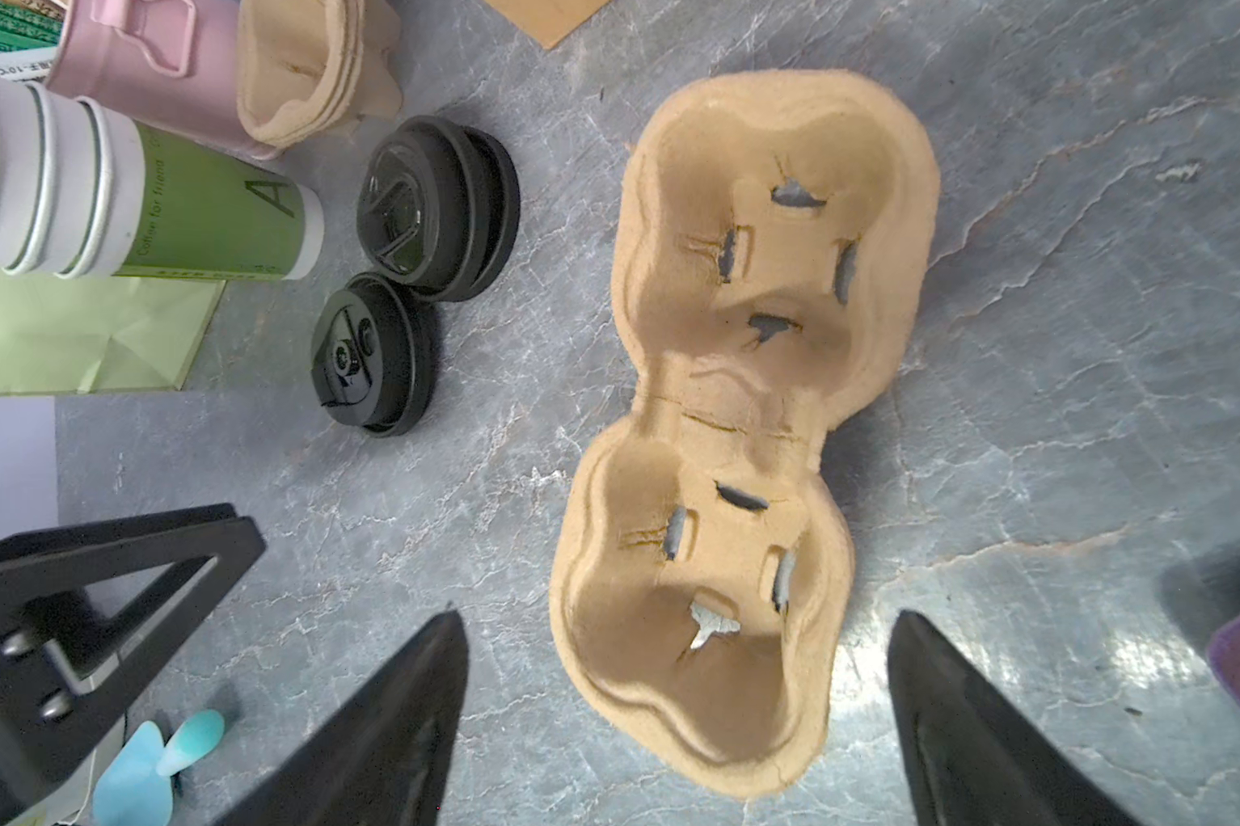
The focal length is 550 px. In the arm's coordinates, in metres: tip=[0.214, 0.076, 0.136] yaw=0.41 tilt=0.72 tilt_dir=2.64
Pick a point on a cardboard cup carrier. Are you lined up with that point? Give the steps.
Cardboard cup carrier: pixel (738, 412)
Where the gripper would land if it went straight down: (804, 525)
Offset right in the image ≈ -0.018 m
Offset up in the image ≈ 0.034 m
Image right, in the arm's axes = (cos(yaw), sin(yaw)) = (cos(0.41), sin(0.41)) = (0.917, 0.399)
Image up, in the arm's axes = (-sin(yaw), cos(yaw)) = (-0.399, 0.917)
Move = offset right * image right + offset up * image up = -0.018 * (0.917, 0.399) + 0.034 * (-0.399, 0.917) = (-0.030, 0.024) m
Goal = tip + move = (0.214, 0.076) + (-0.030, 0.024) = (0.184, 0.100) m
Length of the move = sqrt((-0.030)^2 + 0.024^2) = 0.038 m
Lined up (within 0.02 m)? 0.038 >= 0.02, so no
